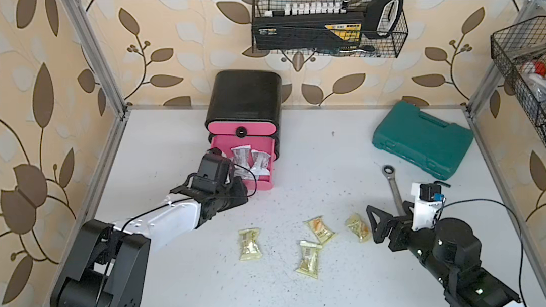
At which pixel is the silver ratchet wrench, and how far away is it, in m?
(388, 170), 1.066 m
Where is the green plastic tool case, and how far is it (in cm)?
(437, 145), 109.2 cm
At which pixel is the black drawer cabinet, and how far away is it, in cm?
(250, 102), 101.3 cm
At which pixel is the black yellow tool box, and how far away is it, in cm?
(326, 30), 84.2 cm
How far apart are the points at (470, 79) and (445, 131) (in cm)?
20.6
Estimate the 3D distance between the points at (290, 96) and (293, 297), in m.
0.642
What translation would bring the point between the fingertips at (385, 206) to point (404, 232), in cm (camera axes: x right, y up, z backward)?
0.6, -3.2, 10.3
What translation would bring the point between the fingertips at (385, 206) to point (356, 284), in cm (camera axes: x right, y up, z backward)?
-4.9, -19.2, -5.7
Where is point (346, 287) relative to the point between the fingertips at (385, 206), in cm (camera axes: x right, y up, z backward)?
-7.4, -19.8, -5.4
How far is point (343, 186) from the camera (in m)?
1.038
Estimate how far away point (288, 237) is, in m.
0.940
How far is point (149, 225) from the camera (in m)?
0.534
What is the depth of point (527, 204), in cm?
100.8
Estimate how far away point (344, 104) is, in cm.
125.3
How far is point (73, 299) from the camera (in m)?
0.459
